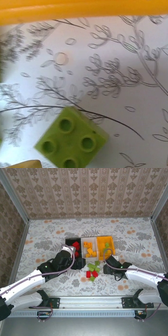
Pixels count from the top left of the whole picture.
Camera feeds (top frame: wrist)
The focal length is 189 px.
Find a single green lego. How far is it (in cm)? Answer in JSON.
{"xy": [72, 142], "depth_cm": 10.7}
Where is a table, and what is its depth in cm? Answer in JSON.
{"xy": [149, 77], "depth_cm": 12.5}
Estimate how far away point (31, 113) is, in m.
0.131
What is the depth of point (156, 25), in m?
0.126
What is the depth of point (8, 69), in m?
0.134
